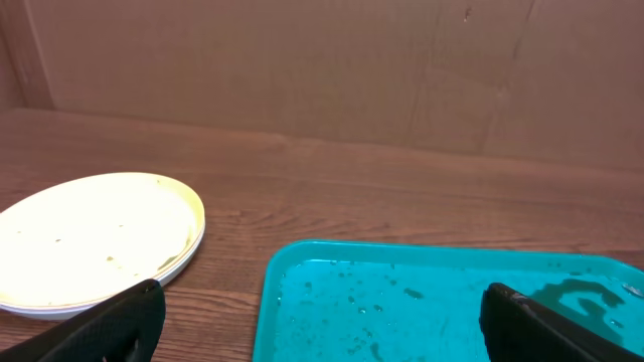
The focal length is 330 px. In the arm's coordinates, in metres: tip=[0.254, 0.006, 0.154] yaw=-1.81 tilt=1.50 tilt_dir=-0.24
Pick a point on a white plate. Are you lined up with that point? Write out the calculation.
White plate: pixel (104, 232)
Spot straight below the gripper: below the image
Gap right in the image: about -0.205 m
Gap up in the image: about 0.190 m
Image right, in the arm's axes = (cos(yaw), sin(yaw)) = (cos(-1.81), sin(-1.81)) = (-0.237, -0.972)
Image up, in the arm's axes = (-sin(yaw), cos(yaw)) = (0.972, -0.237)
Move = gap right * image right + gap up * image up = -0.205 * (-0.237, -0.972) + 0.190 * (0.972, -0.237) = (0.233, 0.154) m
Target = tip + move = (0.254, 0.006) + (0.233, 0.154) = (0.487, 0.160) m
Distance to move = sqrt(0.233^2 + 0.154^2) = 0.279 m
Lined up (within 0.02 m)? 0.279 >= 0.02, so no
